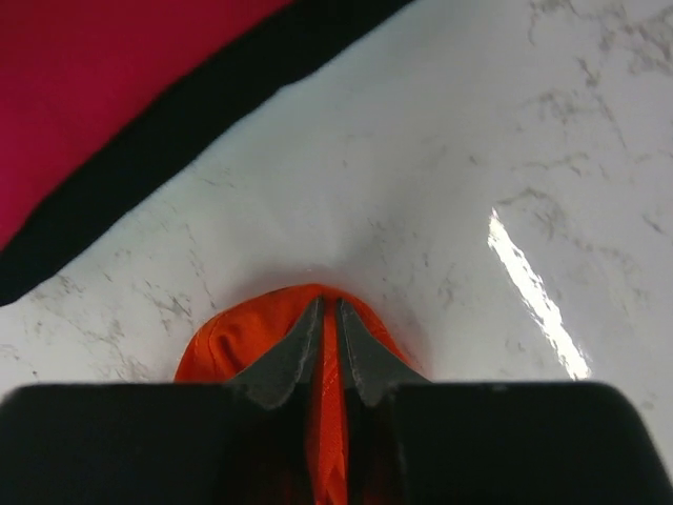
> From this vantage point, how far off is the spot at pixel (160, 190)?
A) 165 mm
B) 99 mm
A
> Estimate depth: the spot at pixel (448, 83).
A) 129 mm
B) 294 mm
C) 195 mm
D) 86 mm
A
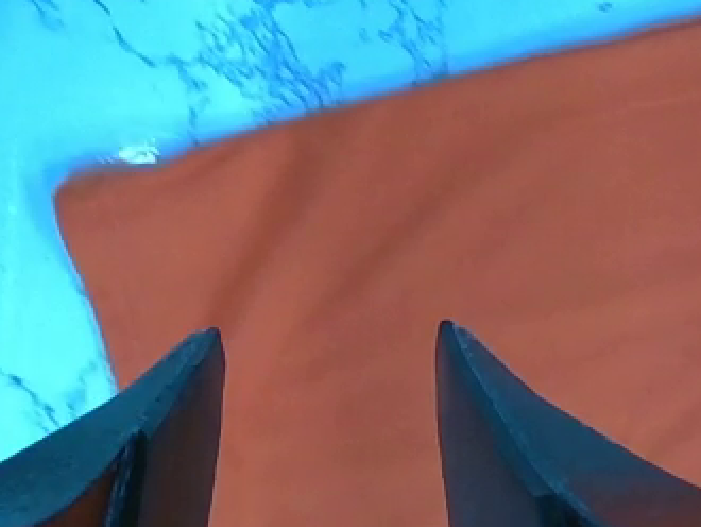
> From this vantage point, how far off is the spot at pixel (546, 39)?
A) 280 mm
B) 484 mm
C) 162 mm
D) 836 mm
A
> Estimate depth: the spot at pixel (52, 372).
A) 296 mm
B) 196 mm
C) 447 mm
A
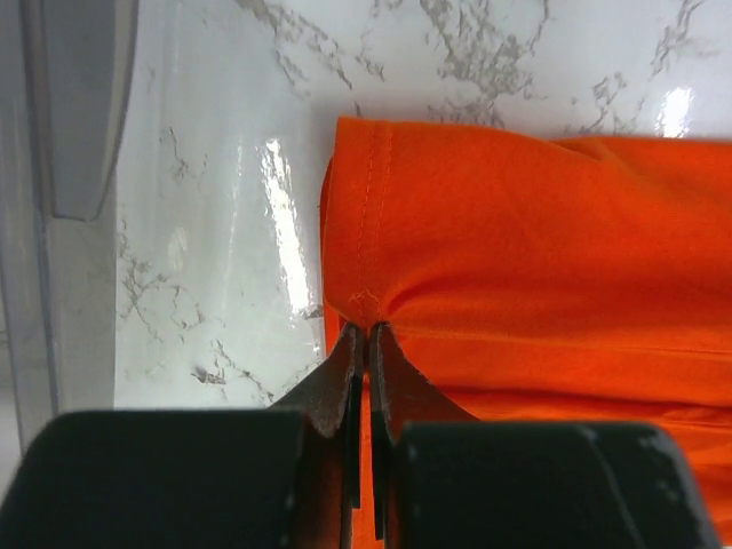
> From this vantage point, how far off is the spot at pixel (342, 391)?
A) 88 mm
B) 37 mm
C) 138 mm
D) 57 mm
A
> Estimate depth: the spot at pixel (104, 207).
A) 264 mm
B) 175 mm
B
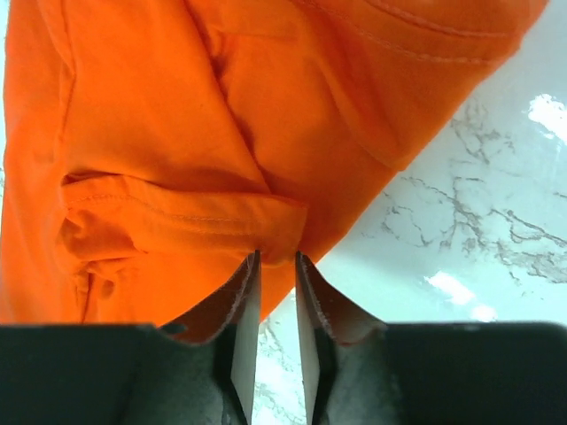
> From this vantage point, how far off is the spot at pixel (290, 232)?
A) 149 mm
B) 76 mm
A
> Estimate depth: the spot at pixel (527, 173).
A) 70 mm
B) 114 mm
B
